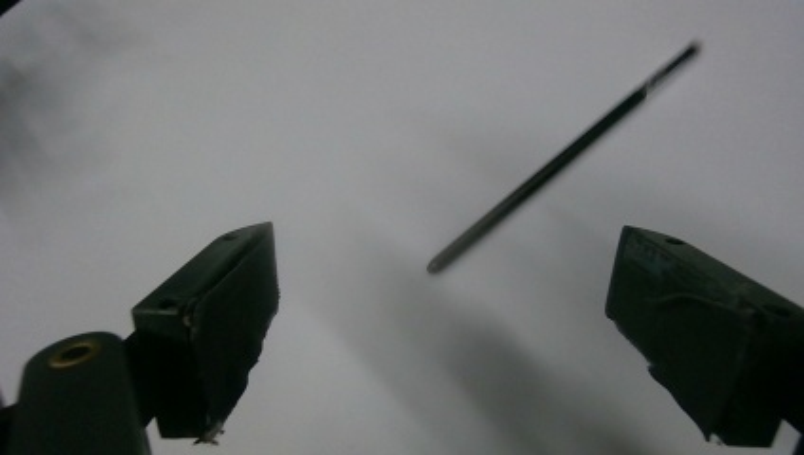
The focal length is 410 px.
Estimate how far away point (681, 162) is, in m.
0.158
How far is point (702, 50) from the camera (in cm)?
17.7
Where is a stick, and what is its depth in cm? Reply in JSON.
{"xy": [558, 162], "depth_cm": 17.1}
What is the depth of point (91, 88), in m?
0.288
